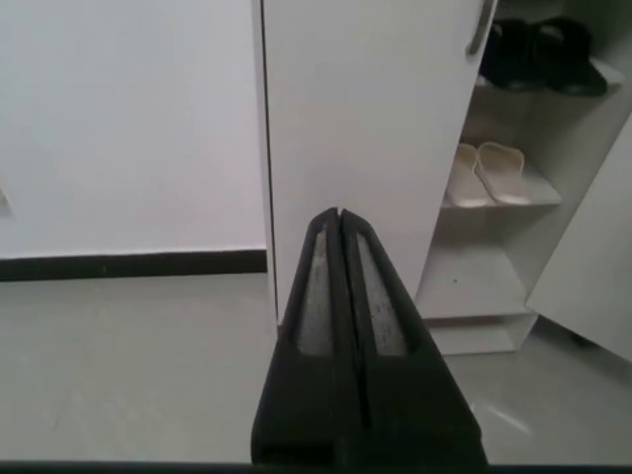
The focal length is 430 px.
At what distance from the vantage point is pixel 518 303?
2.752 feet

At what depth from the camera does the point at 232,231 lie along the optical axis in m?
0.977

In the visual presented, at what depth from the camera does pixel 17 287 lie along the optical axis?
1.002m

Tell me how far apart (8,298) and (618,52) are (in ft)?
4.128

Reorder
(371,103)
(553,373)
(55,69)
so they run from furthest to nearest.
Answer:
(553,373), (55,69), (371,103)

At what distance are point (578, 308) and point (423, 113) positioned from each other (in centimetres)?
48.3

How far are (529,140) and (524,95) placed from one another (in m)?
0.083

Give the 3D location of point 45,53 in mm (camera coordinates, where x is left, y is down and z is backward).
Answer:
(445, -302, -697)

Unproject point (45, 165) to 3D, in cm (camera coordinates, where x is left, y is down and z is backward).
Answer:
(52.9, -14.0, -82.7)

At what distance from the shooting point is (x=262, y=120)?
0.505 m

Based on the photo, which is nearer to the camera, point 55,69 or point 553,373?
point 55,69

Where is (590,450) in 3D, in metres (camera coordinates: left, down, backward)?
(-0.499, 0.390, -0.790)

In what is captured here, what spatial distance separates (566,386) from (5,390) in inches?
44.24

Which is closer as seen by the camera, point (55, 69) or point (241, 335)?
point (55, 69)

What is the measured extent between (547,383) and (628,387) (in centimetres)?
16.8

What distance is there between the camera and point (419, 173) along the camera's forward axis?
1.932ft

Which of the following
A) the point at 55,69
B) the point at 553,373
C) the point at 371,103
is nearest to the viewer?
the point at 371,103

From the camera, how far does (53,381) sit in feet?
2.768

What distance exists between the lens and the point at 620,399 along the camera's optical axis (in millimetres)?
868

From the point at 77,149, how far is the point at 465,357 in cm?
88.7

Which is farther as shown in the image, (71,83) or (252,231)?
(252,231)

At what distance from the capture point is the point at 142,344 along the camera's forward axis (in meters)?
0.909

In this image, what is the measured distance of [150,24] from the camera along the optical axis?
2.245 feet
